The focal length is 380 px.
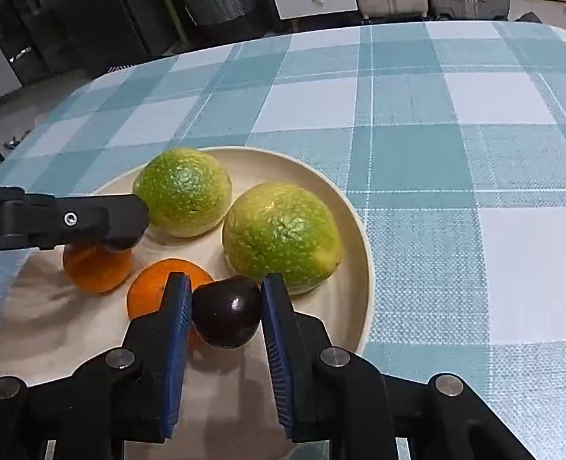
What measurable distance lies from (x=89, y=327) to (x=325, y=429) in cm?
17.1

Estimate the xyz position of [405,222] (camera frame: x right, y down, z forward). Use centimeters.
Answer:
(6.6, -0.3, 19.8)

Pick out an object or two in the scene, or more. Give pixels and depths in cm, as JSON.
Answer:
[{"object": "cream plate", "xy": [355, 237], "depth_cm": 16.6}]

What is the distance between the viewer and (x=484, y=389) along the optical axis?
132 mm

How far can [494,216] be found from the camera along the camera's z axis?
0.18m

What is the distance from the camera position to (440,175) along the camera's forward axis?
0.21 metres

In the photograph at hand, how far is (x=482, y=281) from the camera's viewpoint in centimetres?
16.4

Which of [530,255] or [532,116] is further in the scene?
[532,116]

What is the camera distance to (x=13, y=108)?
208.0cm

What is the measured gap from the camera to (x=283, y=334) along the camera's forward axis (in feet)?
0.29

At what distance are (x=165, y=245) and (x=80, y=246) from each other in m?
0.05

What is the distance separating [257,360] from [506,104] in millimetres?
247

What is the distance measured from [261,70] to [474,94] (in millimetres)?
210

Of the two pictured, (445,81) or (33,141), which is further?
(33,141)

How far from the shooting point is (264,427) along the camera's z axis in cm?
13.8

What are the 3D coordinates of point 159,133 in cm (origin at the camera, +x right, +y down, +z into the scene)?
(-11.2, -8.8, 32.6)

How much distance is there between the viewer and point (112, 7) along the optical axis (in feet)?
5.03

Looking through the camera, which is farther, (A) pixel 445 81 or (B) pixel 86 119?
(B) pixel 86 119
